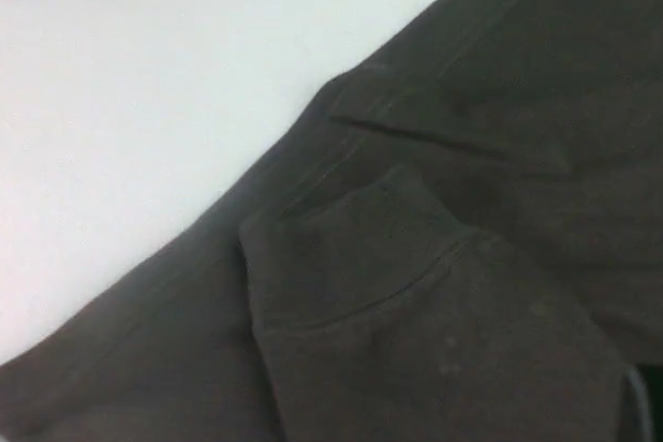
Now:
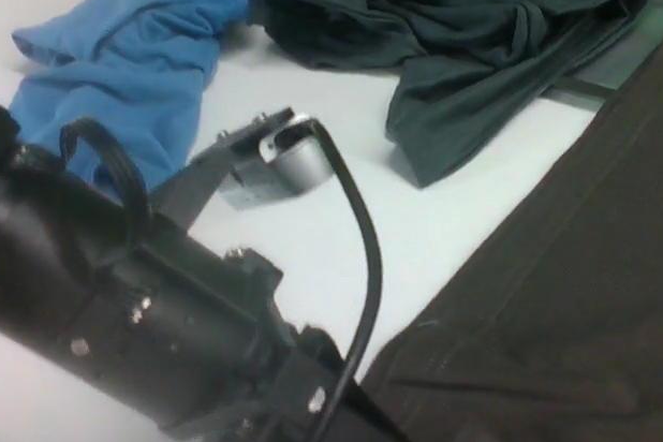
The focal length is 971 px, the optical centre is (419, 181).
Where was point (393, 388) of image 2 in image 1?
[333, 125]
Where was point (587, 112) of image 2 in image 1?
out of view
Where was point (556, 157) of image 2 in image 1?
out of view
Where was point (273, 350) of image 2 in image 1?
moved
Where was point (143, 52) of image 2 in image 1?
out of view
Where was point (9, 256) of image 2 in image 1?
moved
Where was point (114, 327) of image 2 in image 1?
moved
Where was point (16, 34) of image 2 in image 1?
out of view
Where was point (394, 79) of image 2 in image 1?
out of view
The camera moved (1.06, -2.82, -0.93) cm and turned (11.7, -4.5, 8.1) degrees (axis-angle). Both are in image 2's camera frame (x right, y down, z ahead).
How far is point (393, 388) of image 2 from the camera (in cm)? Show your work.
Same point in image 1: (333, 125)
Lens distortion: small
Corrected for the turn = (333, 125) rotated by (-11.7, 4.5, -8.1) degrees = (416, 331)
Parallax in y = 331 - 388 = -57 px
Pixels from centre = 331 - 181 = 150 px
Depth = (focal length * move down - pixels from centre * move ahead) / parallax = (971 * (-2.82) - 150 * (-0.93)) / (-57) = (-2738.22 - (-139.5)) / (-57) = -2598.72 / (-57) = 45.6 cm
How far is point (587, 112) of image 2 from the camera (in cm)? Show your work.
Same point in image 1: out of view, so can't triangulate
Estimated depth ~ 57.0 cm
